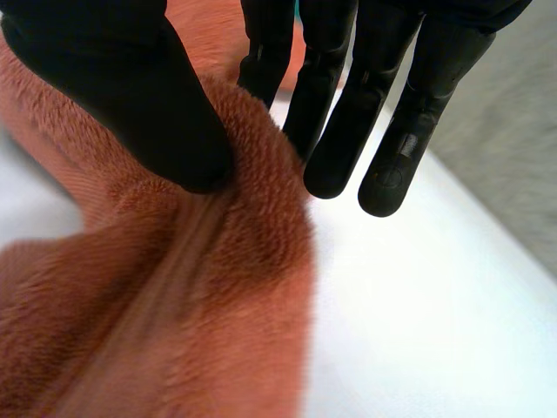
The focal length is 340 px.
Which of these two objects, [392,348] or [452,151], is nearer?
[392,348]

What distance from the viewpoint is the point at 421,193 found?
16.74 inches

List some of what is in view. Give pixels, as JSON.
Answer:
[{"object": "towel", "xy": [174, 306]}]

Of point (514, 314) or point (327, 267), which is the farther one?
point (514, 314)

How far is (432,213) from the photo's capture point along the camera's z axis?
394mm

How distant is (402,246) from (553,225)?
0.41 metres

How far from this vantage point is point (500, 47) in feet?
1.80

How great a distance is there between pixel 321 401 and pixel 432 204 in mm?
329

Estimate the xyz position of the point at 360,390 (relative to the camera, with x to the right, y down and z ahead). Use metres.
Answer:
(0.042, 0.091, 0.169)

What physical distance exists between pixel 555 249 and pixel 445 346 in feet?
1.46

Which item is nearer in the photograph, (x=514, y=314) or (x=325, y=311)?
(x=325, y=311)

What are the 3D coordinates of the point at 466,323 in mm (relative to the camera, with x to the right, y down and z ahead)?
(151, 93, 270)

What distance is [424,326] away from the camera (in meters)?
0.23

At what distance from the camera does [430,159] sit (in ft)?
1.95

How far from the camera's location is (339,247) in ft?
0.79

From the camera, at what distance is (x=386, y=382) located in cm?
18.2

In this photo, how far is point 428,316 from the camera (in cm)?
24.5

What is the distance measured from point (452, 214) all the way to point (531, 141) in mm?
229
